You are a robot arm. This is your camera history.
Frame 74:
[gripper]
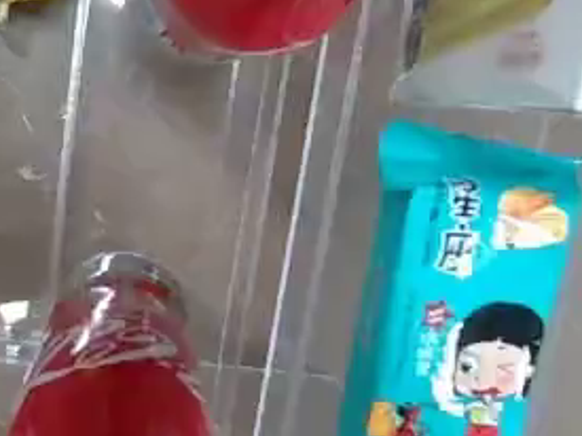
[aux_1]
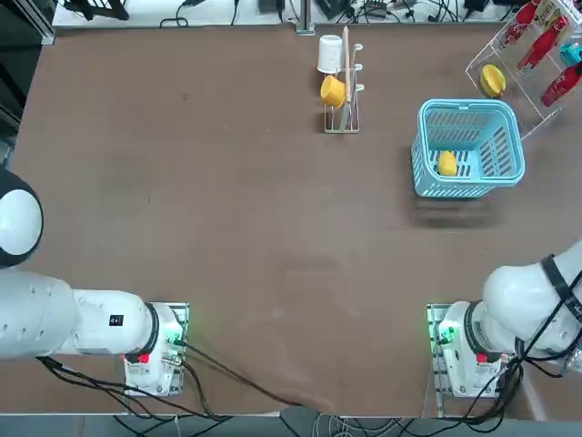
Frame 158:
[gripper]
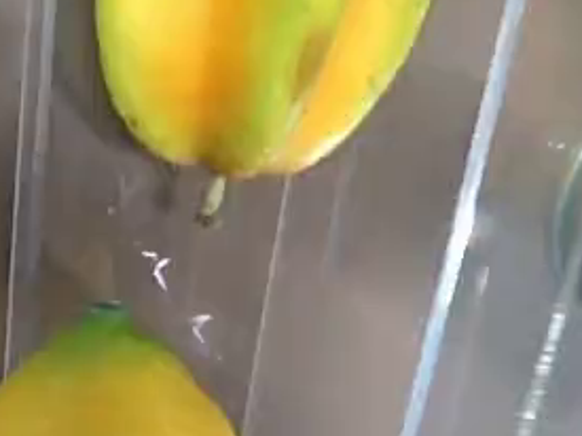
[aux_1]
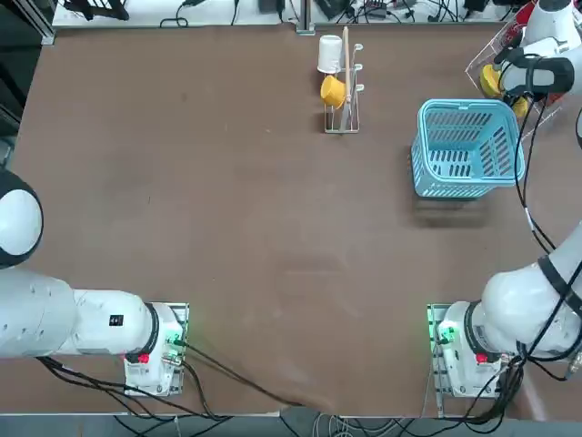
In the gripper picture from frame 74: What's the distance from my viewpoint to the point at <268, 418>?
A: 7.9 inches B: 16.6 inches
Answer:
B: 16.6 inches
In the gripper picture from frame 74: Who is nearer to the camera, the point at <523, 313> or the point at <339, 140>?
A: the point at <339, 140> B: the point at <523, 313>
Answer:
B: the point at <523, 313>
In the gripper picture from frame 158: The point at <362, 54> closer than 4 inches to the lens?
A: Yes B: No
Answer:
B: No
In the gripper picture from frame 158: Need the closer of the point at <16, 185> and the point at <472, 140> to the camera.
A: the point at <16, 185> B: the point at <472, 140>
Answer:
A: the point at <16, 185>
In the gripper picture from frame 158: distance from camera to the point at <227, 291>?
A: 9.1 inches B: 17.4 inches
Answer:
A: 9.1 inches
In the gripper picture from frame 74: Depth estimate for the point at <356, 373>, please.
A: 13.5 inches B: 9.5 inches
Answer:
B: 9.5 inches
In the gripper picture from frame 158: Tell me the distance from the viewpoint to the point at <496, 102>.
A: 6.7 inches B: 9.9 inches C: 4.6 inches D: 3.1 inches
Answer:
B: 9.9 inches
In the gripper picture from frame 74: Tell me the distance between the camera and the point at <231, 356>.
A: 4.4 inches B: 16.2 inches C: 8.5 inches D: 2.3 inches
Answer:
B: 16.2 inches
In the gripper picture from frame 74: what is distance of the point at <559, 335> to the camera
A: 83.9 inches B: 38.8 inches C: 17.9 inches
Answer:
C: 17.9 inches
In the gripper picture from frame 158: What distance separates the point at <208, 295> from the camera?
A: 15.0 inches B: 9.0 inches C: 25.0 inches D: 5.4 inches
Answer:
B: 9.0 inches
